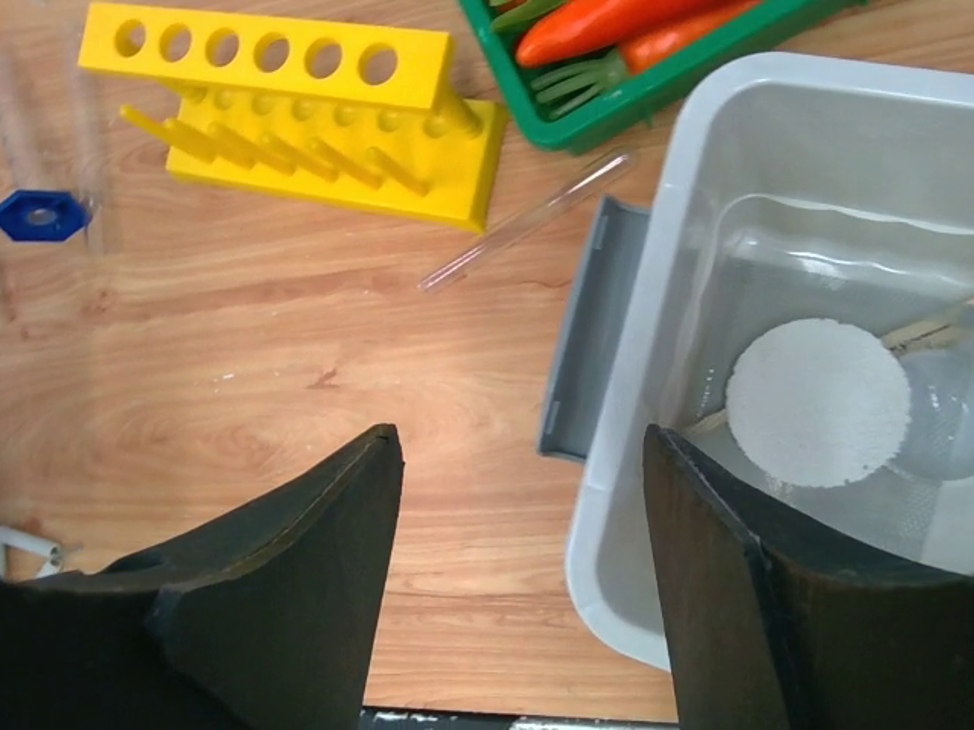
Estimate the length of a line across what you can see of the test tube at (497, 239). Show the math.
Physical size ≈ 14.9 cm
Edges: (422, 289), (633, 152)
Apparent size = √((633 − 422)² + (289 − 152)²) = 252 px
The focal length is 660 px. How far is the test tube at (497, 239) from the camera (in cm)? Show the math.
Depth = focal length × physical size ÷ apparent size = 660 × 14.9 ÷ 252 = 39.0 cm
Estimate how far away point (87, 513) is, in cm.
46.4
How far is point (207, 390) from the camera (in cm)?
44.4
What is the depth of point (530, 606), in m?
0.38
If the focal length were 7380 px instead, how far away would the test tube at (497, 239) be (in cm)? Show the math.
Depth = focal length × physical size ÷ apparent size = 7380 × 14.9 ÷ 252 = 436.4 cm
